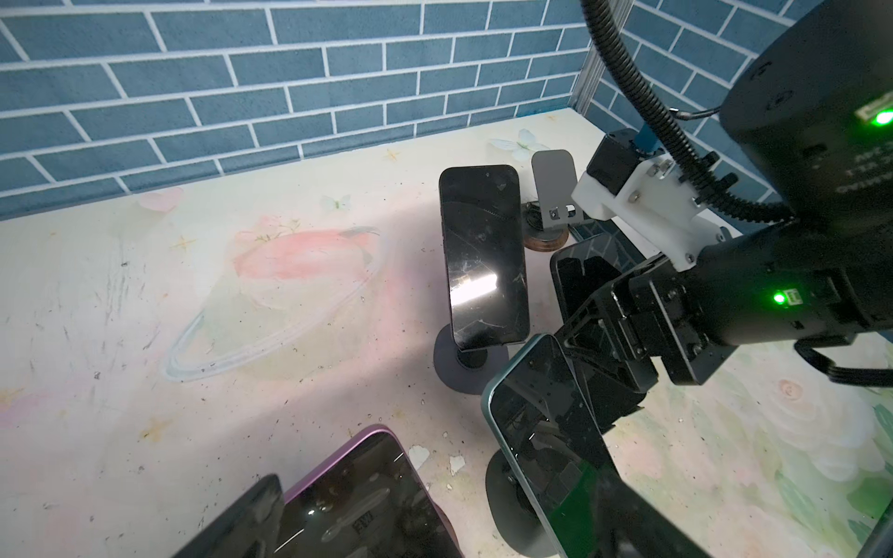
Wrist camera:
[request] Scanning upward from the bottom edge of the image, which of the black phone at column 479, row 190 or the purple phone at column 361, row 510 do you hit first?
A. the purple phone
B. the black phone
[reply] A
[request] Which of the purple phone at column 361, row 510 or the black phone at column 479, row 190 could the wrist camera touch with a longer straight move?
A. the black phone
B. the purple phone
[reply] A
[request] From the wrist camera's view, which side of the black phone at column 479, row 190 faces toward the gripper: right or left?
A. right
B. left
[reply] B
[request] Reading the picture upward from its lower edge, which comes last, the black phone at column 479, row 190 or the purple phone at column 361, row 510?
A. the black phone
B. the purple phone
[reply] A
